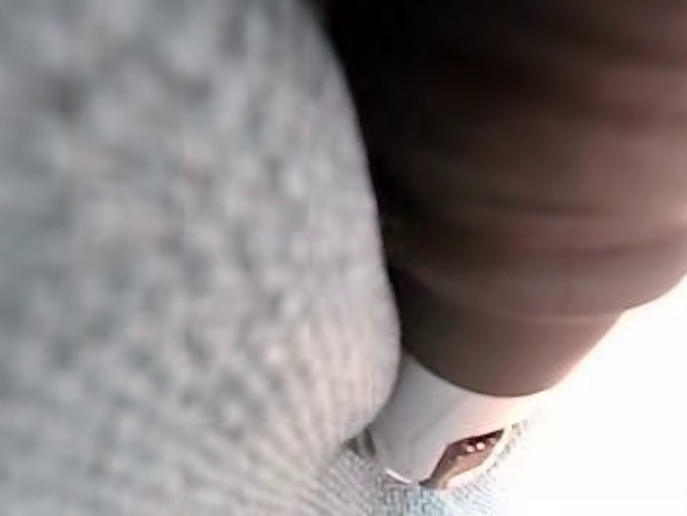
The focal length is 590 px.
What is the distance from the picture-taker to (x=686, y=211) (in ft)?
0.239

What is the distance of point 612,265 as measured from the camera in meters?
0.075

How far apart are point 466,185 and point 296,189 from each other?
2.7 cm

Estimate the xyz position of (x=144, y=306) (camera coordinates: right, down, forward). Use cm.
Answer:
(-2.4, 0.6, 7.0)

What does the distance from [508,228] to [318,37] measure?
3.0 cm

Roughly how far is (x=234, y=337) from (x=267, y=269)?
1.1 centimetres

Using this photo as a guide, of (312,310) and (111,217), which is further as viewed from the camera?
(312,310)

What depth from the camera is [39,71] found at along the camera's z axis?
4.4 centimetres

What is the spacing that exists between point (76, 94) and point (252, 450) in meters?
0.042

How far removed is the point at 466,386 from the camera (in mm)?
83

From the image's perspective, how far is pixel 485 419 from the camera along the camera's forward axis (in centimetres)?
8.4

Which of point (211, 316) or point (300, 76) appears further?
point (211, 316)

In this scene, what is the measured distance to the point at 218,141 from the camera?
7.7 centimetres

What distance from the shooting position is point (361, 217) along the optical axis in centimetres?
6.6

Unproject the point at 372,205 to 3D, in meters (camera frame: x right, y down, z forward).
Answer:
(0.003, -0.006, 0.068)

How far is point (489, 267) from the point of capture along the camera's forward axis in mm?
74

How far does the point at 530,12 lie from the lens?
5.8 cm

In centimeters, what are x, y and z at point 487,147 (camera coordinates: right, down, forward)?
(1.5, -1.1, 6.5)

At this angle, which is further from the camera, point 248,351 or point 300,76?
point 248,351

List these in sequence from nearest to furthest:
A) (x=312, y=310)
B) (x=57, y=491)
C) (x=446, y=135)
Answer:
(x=57, y=491), (x=446, y=135), (x=312, y=310)

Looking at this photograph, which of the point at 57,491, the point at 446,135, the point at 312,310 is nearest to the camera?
the point at 57,491
